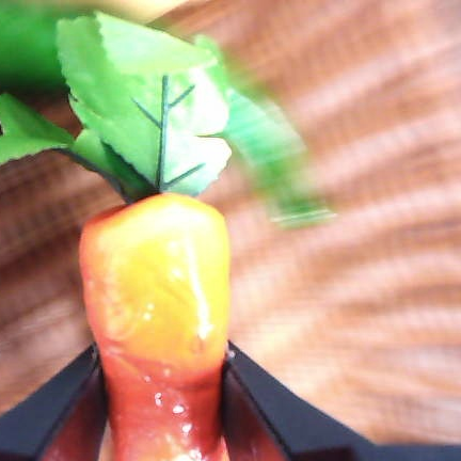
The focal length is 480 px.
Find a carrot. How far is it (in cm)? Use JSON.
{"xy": [153, 255], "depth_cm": 9.9}
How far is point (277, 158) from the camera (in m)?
0.165
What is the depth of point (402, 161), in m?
0.151
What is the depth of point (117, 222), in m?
0.102
